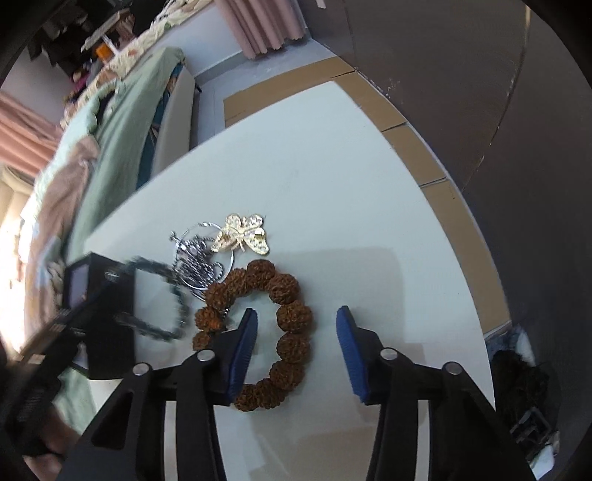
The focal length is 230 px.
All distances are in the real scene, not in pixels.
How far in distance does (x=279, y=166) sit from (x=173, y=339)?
0.167 m

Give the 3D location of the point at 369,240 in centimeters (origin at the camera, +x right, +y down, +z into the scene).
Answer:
(4.5, -0.8, 13.3)

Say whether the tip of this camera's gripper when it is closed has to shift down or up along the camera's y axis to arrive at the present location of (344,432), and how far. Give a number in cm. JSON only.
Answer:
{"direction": "down", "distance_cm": 7.2}

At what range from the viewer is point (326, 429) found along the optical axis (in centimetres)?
10.9

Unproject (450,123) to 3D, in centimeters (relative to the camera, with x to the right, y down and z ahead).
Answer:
(41.6, -34.8, 42.9)

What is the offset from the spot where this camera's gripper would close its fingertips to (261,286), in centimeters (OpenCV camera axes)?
(-2.2, -1.6, 0.8)

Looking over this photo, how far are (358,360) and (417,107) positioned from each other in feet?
2.564

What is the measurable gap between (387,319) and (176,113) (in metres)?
1.069

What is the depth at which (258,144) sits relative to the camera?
18.7 centimetres

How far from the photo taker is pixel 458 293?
10.5cm

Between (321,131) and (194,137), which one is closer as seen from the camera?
(321,131)

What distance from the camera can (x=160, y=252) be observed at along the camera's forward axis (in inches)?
7.52

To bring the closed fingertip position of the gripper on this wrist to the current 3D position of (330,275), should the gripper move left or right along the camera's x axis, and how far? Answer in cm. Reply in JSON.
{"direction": "right", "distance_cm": 2.0}

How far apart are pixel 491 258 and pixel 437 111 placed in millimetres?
437

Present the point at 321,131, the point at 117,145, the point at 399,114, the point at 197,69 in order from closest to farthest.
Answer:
the point at 321,131 → the point at 117,145 → the point at 399,114 → the point at 197,69

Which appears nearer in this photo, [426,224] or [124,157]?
[426,224]

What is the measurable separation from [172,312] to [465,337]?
21.3 cm

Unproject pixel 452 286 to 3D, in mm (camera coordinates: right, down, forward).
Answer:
(90, 19, 108)

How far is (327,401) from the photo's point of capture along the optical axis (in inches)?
4.51

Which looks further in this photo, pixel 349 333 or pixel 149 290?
pixel 149 290

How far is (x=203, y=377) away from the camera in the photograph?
6.5 centimetres

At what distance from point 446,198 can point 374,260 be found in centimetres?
59.0

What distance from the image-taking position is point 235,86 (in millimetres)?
1050

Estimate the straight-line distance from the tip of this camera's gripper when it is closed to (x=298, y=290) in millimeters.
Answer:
15

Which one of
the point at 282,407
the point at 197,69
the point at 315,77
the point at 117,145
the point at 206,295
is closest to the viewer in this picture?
the point at 282,407

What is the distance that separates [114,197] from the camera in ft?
1.225

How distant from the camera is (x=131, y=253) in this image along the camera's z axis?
208mm
